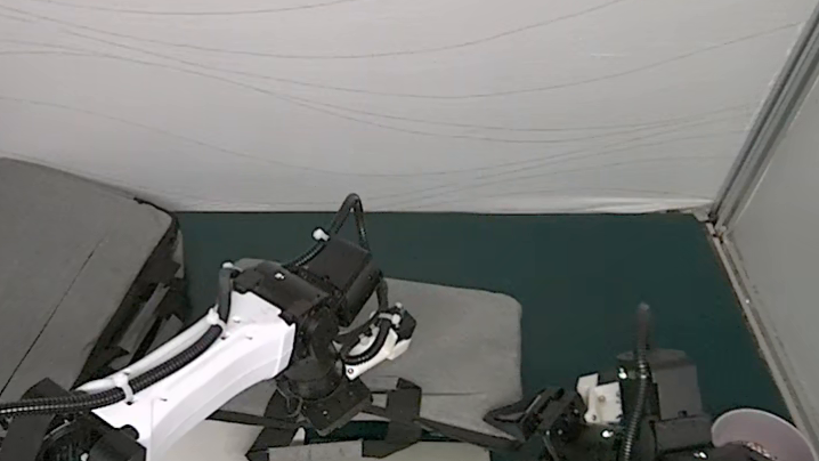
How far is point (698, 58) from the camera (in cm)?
107.2
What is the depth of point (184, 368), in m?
0.579
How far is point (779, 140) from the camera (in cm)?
113.5
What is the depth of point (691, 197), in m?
1.281
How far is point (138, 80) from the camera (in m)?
1.086
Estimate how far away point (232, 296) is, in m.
0.653
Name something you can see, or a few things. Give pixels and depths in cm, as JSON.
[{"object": "pink bowl with snacks", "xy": [756, 425], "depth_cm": 95.9}]
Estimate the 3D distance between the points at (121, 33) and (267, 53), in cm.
18.2
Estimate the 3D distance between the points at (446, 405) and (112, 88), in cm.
59.3
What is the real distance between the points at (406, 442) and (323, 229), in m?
0.282
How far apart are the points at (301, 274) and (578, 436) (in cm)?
30.7
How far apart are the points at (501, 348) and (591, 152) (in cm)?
37.4
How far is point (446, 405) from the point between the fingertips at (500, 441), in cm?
6.7
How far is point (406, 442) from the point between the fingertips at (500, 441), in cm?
10.0
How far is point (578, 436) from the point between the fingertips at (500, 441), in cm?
11.4
